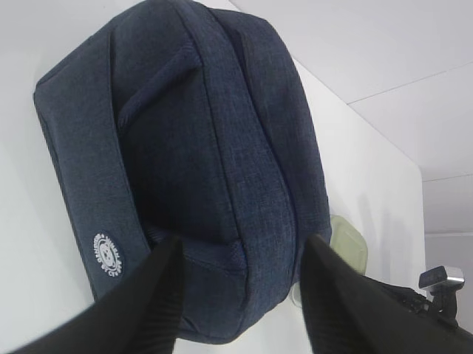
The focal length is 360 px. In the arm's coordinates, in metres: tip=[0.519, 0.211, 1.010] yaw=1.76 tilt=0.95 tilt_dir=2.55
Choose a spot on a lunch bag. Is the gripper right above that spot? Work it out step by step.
Lunch bag: pixel (199, 169)
Going straight down, the gripper lands at: (22, 258)
Gap right in the image ~ 0.034 m
Gap up in the image ~ 0.048 m
Image right, in the arm's axes = (cos(yaw), sin(yaw)) = (cos(1.76), sin(1.76)) = (-0.188, 0.982)
Image up, in the arm's axes = (-sin(yaw), cos(yaw)) = (-0.982, -0.188)
Move = gap right * image right + gap up * image up = 0.034 * (-0.188, 0.982) + 0.048 * (-0.982, -0.188) = (-0.054, 0.024) m
Goal = tip + move = (0.519, 0.211) + (-0.054, 0.024) = (0.465, 0.235) m
Length of the move = sqrt((-0.054)**2 + 0.024**2) = 0.059 m
Lined up (within 0.02 m)? 0.059 >= 0.02, so no
